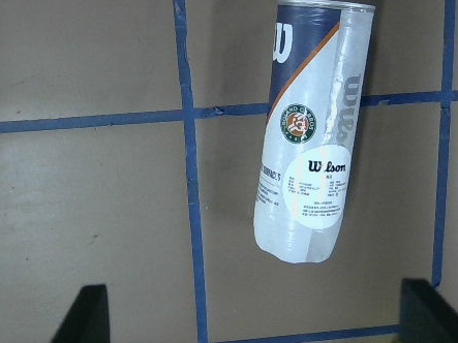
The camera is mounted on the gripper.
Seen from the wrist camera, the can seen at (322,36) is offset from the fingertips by 66 millimeters to the right.
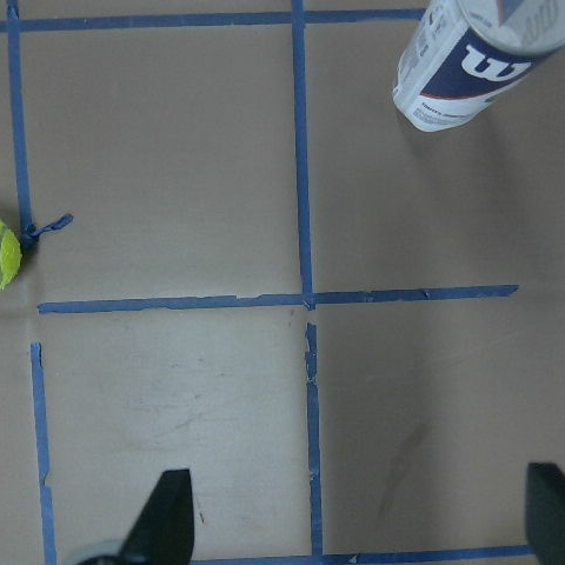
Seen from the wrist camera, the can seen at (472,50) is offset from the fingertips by 71 millimeters to the right.
